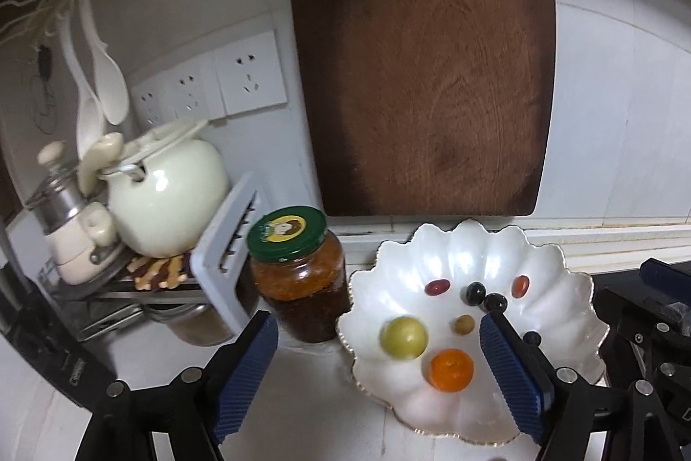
- please estimate depth for the green lid located at (288,233)
No need to be exact.
- approx. 28 centimetres
- Tell me the distance from the camera to the white scalloped bowl located at (467,253). No need to be exact.
- approx. 39 centimetres
- Please give distance of the white scalloped bowl located at (467,253) from the brown cutting board located at (424,14). No need to be exact.
- approx. 29 centimetres
- the green round fruit located at (405,337) how wide
No need to be exact.
- approx. 5 centimetres
